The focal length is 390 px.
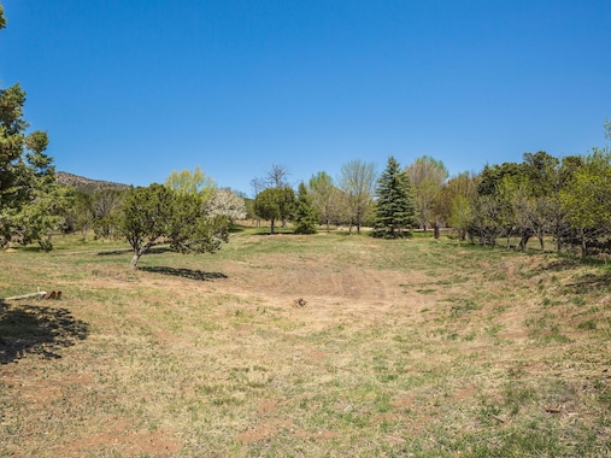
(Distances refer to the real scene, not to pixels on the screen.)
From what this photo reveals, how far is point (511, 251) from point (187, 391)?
103 feet

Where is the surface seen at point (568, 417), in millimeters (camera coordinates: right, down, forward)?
(3703, 2668, 5701)

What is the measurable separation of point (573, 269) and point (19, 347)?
831 inches

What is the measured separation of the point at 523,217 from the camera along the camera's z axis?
31.1 m

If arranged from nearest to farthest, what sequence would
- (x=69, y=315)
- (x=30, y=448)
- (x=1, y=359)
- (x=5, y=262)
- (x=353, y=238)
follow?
1. (x=30, y=448)
2. (x=1, y=359)
3. (x=69, y=315)
4. (x=5, y=262)
5. (x=353, y=238)

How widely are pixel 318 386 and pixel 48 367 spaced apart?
5985 millimetres

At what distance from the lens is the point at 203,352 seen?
11106mm

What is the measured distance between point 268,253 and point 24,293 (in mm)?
26355

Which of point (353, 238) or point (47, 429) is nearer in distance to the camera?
point (47, 429)

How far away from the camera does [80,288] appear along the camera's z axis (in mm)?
16415

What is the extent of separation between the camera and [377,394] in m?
7.84

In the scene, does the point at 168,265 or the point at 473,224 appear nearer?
the point at 168,265

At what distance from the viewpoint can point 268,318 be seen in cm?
1587

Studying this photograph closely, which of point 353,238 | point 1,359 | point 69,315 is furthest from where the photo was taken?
point 353,238

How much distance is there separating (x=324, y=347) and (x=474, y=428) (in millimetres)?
6345

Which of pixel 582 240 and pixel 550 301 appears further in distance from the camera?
pixel 582 240

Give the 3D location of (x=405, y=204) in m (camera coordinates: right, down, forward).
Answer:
(14.81, -3.69, 58.70)

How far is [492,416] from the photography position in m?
6.19

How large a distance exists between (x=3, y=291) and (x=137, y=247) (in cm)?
961

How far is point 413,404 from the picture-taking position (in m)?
7.19

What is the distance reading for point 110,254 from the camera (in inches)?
1417

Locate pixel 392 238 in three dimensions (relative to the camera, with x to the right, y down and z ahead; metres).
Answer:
(12.77, 1.33, 58.34)

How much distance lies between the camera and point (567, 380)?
22.3ft
